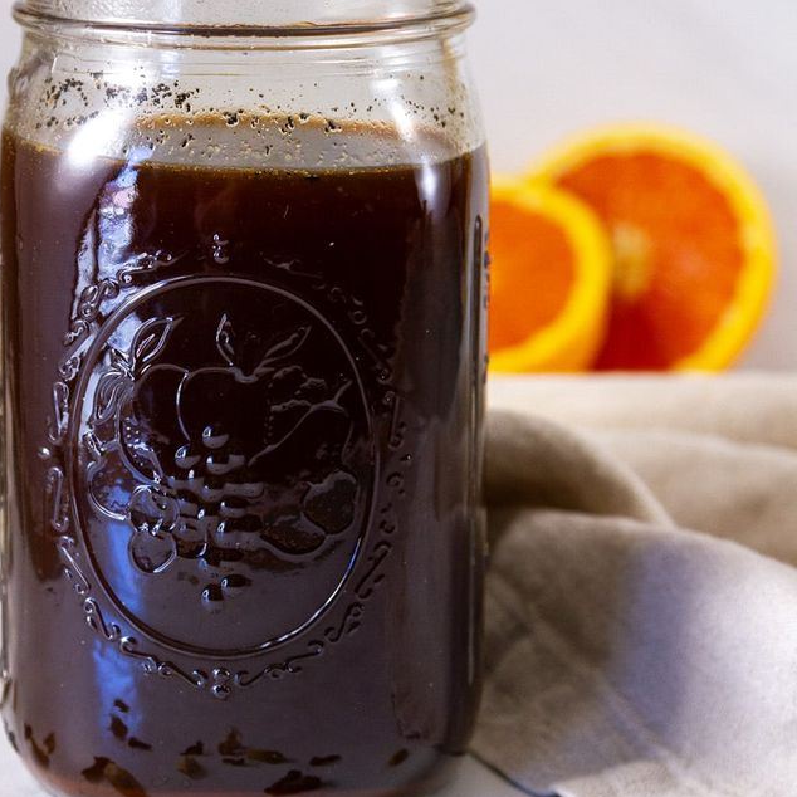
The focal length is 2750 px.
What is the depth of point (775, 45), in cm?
74.8
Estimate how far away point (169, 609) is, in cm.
51.5
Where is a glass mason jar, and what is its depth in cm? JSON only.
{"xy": [241, 361], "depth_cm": 50.1}
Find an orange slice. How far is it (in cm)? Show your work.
Pixel: (671, 245)
Edge pixels: (624, 126), (720, 367)
Size in the image = √((720 − 624)² + (367 − 126)²) = 259 px
True size ≈ 7.2 cm
Depth = focal length × true size ÷ size in the image = 2750 × 7.2 ÷ 259 = 76.4 cm
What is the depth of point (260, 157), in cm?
49.9
